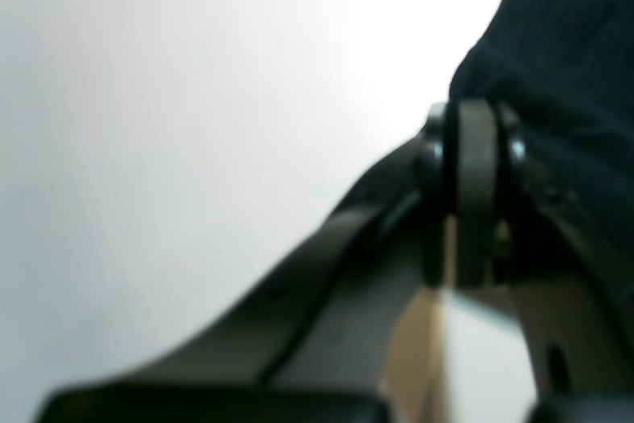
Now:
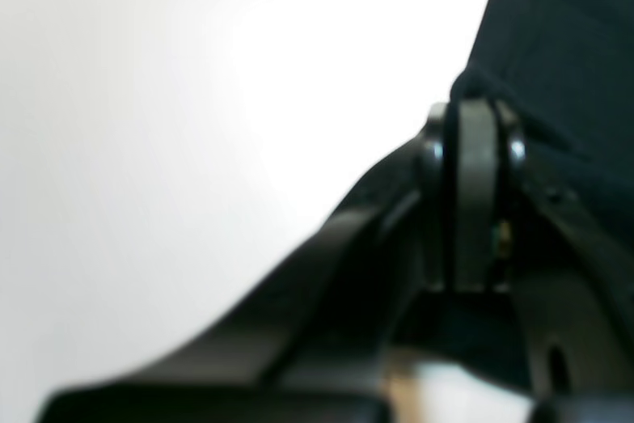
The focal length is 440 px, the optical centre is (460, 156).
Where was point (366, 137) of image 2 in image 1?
out of view
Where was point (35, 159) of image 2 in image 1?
out of view
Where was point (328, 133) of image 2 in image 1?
out of view
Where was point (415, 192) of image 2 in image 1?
on the gripper
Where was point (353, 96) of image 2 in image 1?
out of view
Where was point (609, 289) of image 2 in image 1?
on the gripper
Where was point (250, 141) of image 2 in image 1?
out of view
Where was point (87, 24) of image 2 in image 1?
out of view
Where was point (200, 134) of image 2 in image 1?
out of view
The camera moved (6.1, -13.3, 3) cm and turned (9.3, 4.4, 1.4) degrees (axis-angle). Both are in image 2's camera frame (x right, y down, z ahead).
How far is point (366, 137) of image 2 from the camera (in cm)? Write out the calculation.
In image 1: out of view, so can't triangulate
Depth ≈ 20.0 cm
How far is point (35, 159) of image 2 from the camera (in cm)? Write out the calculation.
In image 1: out of view, so can't triangulate
Depth ≈ 16.7 cm
